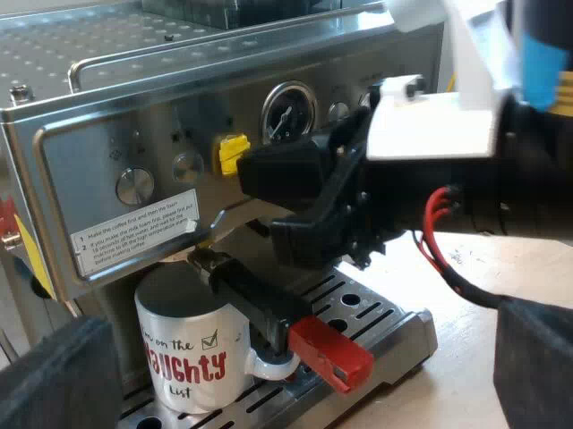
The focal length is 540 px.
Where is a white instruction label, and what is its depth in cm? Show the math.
Position in the image: (134, 234)
Opposite edges: (74, 257), (198, 211)
Size in the image = √((198 - 74)² + (257 - 211)²) = 132 px
Physical size ≈ 7.0 cm
Distance = focal length × physical size / size in the image = 540 × 7.0 / 132 = 28.6 cm
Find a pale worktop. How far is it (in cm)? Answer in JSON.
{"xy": [448, 375], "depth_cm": 52.3}
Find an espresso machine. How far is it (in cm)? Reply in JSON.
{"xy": [89, 143], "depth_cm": 24.8}
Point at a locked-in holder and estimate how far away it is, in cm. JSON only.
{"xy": [255, 295], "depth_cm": 31.6}
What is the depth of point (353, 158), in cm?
24.0
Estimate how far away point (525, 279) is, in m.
0.652
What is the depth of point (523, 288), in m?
0.638
